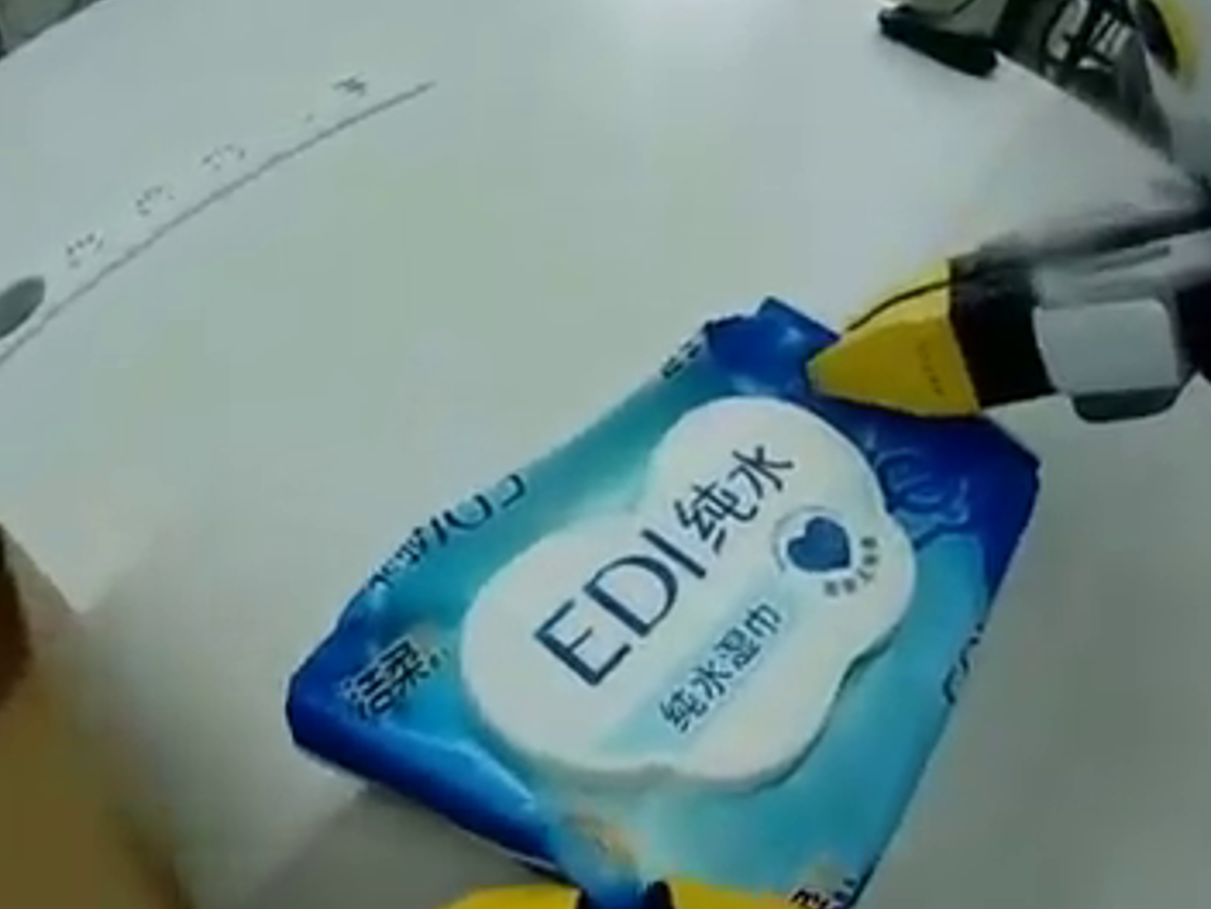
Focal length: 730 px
Tell me how far into the scene the blue wet-wipe pack @ (682,618) sits, measured from the camera.
=> I'd estimate 14.9 cm.
would the blue wet-wipe pack @ (682,618) be more than 22 cm across
(yes/no)
=> no
What depth would a depth sensor at the camera report for the white table @ (356,249)?
=> Maybe 25.5 cm.
